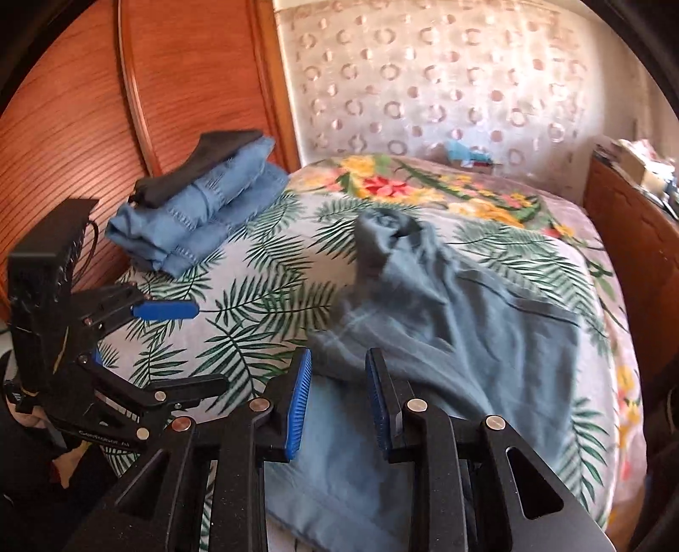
- Ranking the spot at pixel (x=140, y=355) and the spot at pixel (x=395, y=99) by distance from the camera, which comes out farther?
a. the spot at pixel (x=140, y=355)
b. the spot at pixel (x=395, y=99)
- b
- Could you estimate how much farther the spot at pixel (x=522, y=111) is from the camera than the spot at pixel (x=124, y=335)?
a. 58cm
b. 219cm
c. 140cm
d. 90cm
- d
- How far away does the spot at pixel (x=259, y=319) sit from the point where this was shot?
a. 25cm
b. 12cm
- a
